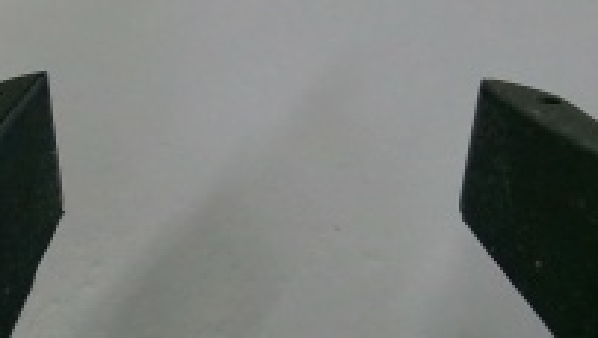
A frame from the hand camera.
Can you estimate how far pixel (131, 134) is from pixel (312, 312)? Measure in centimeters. approx 6.0 centimeters
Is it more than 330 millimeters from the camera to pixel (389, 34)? no
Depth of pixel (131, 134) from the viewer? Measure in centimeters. It's 15.5 centimeters away.
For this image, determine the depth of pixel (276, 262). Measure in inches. 5.8 inches.
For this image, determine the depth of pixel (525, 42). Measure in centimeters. The camera is 17.1 centimeters from pixel (525, 42).
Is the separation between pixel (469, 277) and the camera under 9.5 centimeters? no
